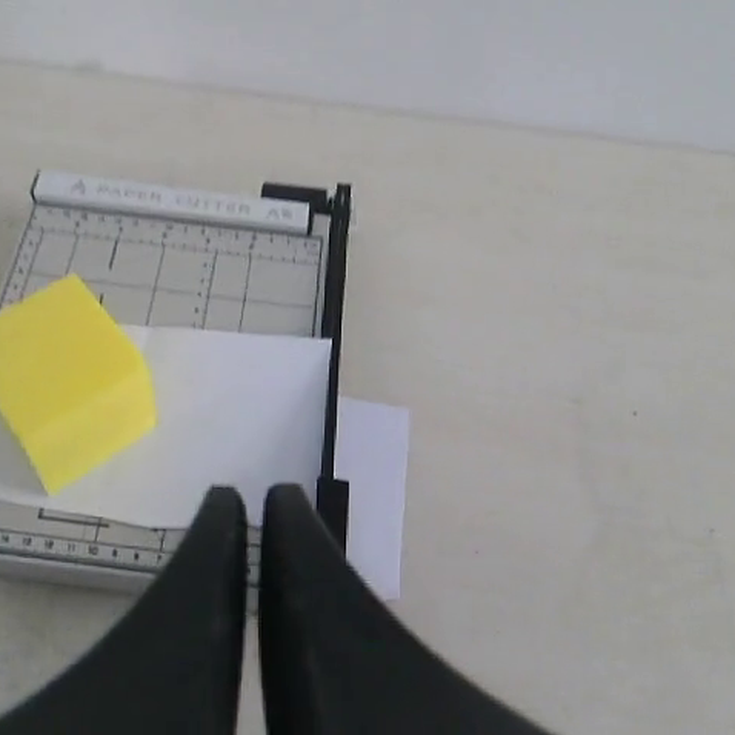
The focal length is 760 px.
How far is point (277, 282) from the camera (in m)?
0.429
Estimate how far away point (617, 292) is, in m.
0.478
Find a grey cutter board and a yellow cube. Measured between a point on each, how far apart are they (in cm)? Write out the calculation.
Grey cutter board: pixel (159, 269), depth ≈ 43.1 cm
Yellow cube: pixel (66, 377), depth ≈ 32.5 cm
Gap across the image ≈ 6.0 cm
Depth gap = 43.1 − 32.5 = 10.6 cm
Distance = √(gap across the image² + depth gap²) = √(6.0² + 10.6²) = 12.2 cm
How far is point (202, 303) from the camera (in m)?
0.421
